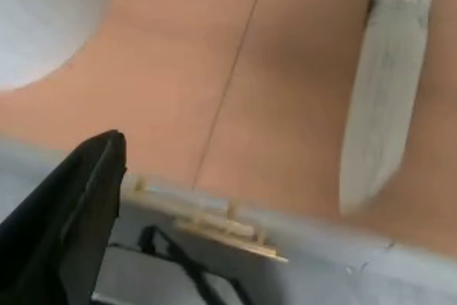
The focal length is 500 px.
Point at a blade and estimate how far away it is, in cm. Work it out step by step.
Location: (395, 38)
Edge pixels: (352, 98), (412, 111)
Size in pixels = sqrt((412 - 352)**2 + (111 - 98)**2) = 61 px
Actual size ~ 4.3 cm
Distance from the camera = focal length * actual size / size in pixels = 500 * 4.3 / 61 = 35.2 cm
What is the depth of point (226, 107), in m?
0.373
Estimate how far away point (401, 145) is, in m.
0.343
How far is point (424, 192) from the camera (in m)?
0.347
